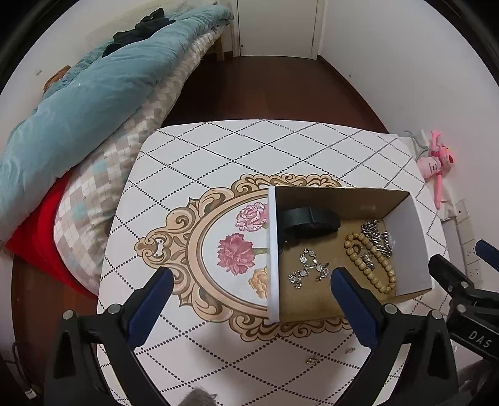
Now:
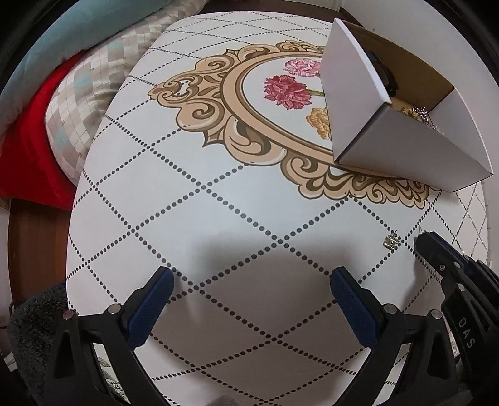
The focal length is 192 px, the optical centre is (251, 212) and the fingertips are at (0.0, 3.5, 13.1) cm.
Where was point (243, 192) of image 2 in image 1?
[206, 338]
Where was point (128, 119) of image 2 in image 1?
[125, 270]
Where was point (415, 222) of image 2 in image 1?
[340, 341]
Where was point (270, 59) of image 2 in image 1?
[224, 211]
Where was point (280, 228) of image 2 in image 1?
[230, 358]
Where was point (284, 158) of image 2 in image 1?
[231, 316]
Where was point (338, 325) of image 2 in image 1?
out of view
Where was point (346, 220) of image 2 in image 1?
[274, 352]
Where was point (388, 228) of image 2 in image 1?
[311, 351]
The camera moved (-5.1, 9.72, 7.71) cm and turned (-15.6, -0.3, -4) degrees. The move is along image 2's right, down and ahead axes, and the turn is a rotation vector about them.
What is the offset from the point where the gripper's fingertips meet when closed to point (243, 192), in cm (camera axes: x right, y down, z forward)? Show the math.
Match in image 1: (206, 338)
Lens distortion: too large to triangulate
Depth by eye ≈ 12.9 cm
Right of the camera = (x - centre x) · depth / focal length = (243 - 251) · 12.9 / 192 = -0.5 cm
Down from the camera = (y - centre y) · depth / focal length = (192 - 212) · 12.9 / 192 = -1.3 cm
Offset = (right, down, depth) - fingertips = (-0.5, -1.3, 12.9) - (0.0, 3.5, 13.1) = (-0.5, -4.8, -0.2) cm
Between the fingers? no
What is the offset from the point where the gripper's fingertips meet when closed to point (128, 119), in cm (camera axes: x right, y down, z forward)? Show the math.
Match in image 1: (125, 270)
Lens distortion: too large to triangulate
Depth by eye ≈ 14.2 cm
Right of the camera ≈ -11.9 cm
Down from the camera ≈ -9.0 cm
Offset = (right, down, depth) - fingertips = (-11.9, -9.0, 14.2) - (0.0, 3.5, 13.1) = (-11.9, -12.5, 1.1) cm
Between the fingers? no
